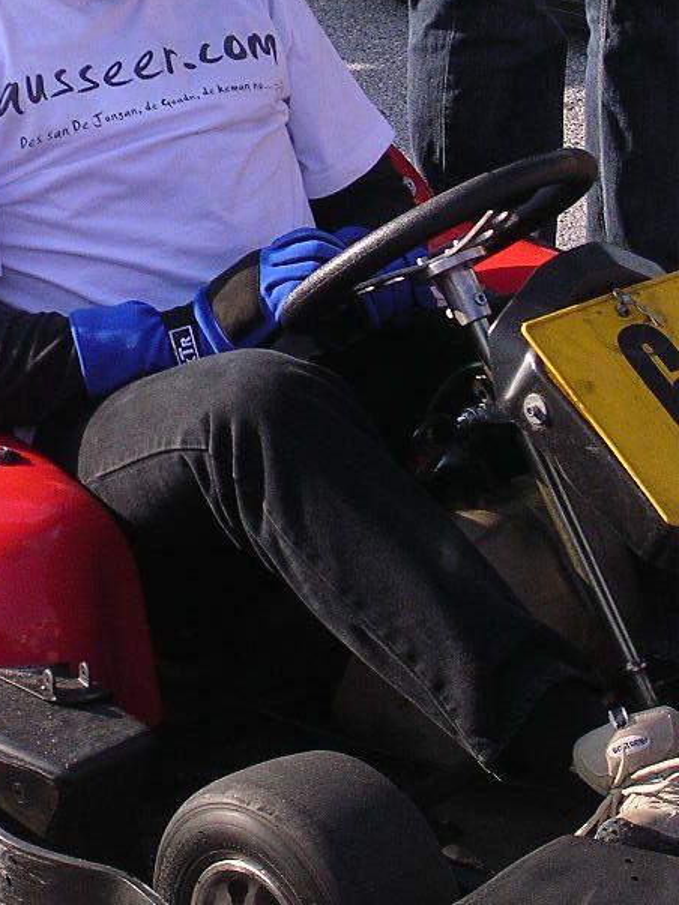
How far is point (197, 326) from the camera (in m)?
3.964
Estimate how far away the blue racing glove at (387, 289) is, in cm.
416.8
